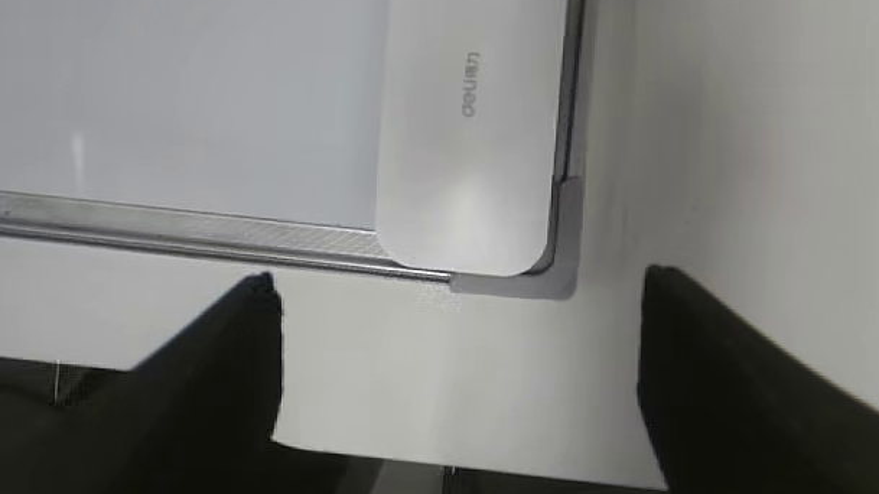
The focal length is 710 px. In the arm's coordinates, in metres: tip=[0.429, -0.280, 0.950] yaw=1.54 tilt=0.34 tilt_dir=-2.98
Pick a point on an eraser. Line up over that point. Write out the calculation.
Eraser: at (471, 90)
Going straight down, the gripper lands at: (477, 206)
Offset right in the picture ~ -0.002 m
Offset up in the picture ~ 0.042 m
Picture right, in the arm's axes = (cos(yaw), sin(yaw)) = (cos(1.54), sin(1.54)) = (0.031, 1.000)
Picture up, in the arm's axes = (-sin(yaw), cos(yaw)) = (-1.000, 0.031)
Move = offset right * picture right + offset up * picture up = -0.002 * (0.031, 1.000) + 0.042 * (-1.000, 0.031) = (-0.042, -0.001) m
Goal = tip + move = (0.429, -0.280) + (-0.042, -0.001) = (0.387, -0.281) m
Distance to move = sqrt((-0.042)**2 + (-0.001)**2) = 0.042 m
Lined up before the move (within 0.02 m)? 0.042 >= 0.02, so no
